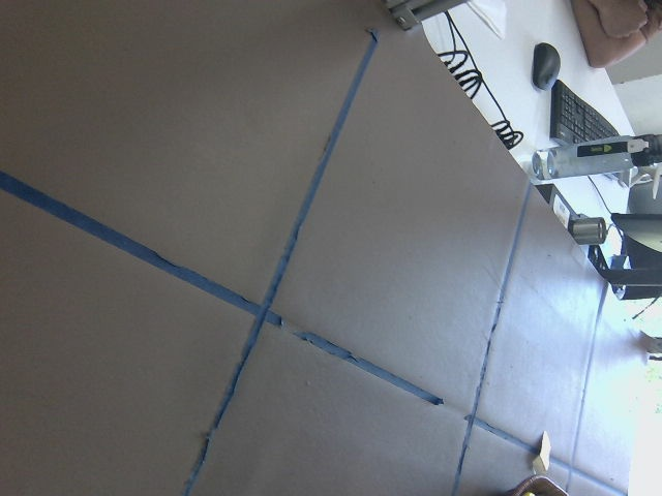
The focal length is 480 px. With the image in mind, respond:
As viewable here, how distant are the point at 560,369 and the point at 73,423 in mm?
809

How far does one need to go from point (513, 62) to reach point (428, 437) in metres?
0.749

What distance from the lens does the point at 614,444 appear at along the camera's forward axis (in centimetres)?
107.4

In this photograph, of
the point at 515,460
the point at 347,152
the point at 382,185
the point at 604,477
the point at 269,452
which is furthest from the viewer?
the point at 604,477

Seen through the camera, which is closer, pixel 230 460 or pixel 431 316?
pixel 230 460

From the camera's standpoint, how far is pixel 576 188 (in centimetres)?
117.8

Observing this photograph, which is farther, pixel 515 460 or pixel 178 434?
pixel 515 460

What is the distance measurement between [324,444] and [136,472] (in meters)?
0.187

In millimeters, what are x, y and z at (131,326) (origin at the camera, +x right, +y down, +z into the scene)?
(-144, 54, 347)

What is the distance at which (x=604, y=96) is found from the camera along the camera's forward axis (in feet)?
4.357

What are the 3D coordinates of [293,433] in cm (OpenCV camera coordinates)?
(-3.6, 17.0, 44.7)

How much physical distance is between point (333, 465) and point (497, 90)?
2.424 feet

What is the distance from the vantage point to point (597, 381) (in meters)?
1.002

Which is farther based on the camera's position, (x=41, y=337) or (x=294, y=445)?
(x=294, y=445)

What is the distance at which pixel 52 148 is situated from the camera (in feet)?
1.031

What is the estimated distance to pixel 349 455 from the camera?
1.631 feet

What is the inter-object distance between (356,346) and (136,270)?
0.806ft

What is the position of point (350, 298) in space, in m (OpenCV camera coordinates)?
(0.019, 0.049, 0.502)

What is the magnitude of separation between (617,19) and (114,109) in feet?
4.219

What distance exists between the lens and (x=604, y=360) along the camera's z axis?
1.034 meters

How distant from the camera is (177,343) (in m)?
0.371

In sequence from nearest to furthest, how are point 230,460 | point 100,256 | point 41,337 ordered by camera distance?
point 41,337 < point 100,256 < point 230,460

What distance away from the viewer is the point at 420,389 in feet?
1.910
